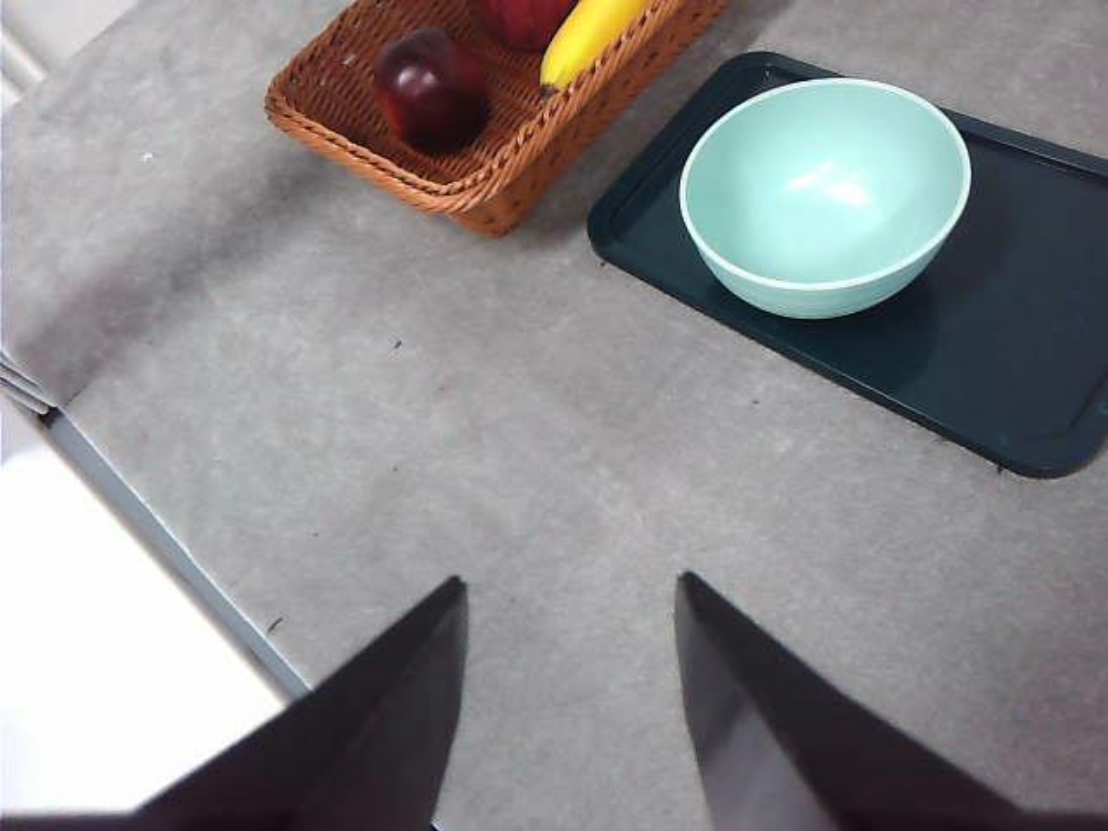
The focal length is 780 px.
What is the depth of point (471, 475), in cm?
38.1
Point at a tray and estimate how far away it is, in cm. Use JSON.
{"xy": [987, 350], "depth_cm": 34.3}
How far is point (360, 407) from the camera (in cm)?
41.8
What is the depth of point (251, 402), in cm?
43.9
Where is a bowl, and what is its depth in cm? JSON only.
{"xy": [824, 191], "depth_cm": 39.4}
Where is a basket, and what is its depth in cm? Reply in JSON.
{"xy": [487, 186], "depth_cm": 38.9}
